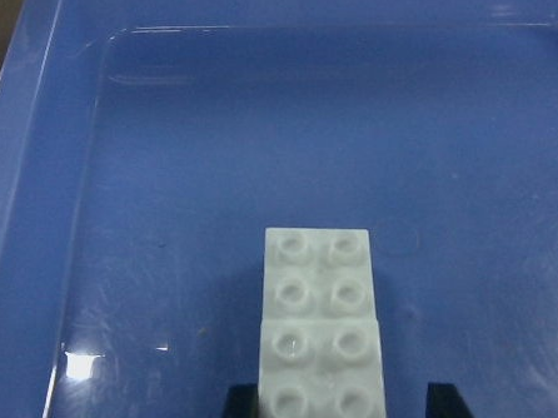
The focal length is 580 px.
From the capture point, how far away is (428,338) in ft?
0.593

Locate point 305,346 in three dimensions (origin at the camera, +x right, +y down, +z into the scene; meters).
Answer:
(0.007, 0.037, 0.155)

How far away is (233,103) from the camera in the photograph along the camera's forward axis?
0.239 meters

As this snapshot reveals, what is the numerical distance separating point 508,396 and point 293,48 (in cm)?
16.7

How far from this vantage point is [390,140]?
22.8cm

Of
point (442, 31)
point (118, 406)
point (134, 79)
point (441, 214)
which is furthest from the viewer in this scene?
point (442, 31)

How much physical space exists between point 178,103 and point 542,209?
0.481 ft

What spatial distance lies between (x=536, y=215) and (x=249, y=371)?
117mm

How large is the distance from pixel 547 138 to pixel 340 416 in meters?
0.150

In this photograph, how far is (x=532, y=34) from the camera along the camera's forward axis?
0.882ft

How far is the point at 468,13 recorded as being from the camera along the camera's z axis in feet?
0.880

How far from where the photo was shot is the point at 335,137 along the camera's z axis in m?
0.229

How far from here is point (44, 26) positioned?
0.717 ft

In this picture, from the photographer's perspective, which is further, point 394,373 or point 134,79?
point 134,79

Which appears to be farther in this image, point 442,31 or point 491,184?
point 442,31

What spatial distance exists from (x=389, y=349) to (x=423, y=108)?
4.24 inches

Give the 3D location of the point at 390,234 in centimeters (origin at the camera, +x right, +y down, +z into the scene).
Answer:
(3.9, 0.9, 20.3)

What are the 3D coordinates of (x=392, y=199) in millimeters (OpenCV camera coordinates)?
(41, -3, 212)

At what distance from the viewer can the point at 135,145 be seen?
8.82 inches

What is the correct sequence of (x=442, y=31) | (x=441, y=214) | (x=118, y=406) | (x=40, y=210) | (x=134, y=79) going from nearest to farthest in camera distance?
1. (x=118, y=406)
2. (x=40, y=210)
3. (x=441, y=214)
4. (x=134, y=79)
5. (x=442, y=31)

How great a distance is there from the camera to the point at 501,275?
0.194 metres

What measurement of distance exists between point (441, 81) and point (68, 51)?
153 millimetres
